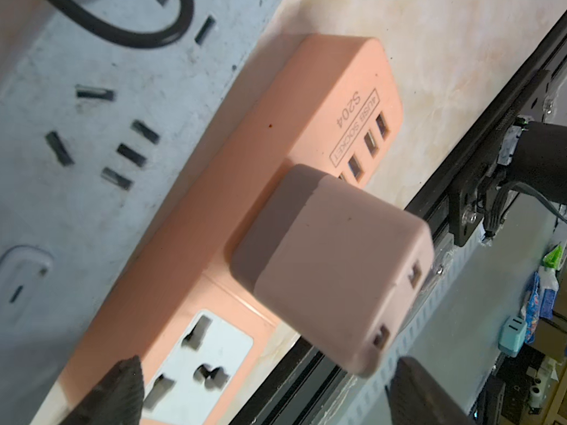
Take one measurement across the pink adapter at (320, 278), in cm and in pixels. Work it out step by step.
Real size ≈ 4.0 cm
Opposite edges: (294, 328), (368, 193)
Size in the image = √((368 − 294)² + (328 − 193)²) = 154 px
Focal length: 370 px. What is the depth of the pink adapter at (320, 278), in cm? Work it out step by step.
Distance from the camera = focal length × real size / size in the image = 370 × 4.0 / 154 = 9.6 cm
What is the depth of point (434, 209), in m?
0.292
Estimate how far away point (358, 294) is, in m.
0.090
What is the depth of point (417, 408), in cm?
8.0
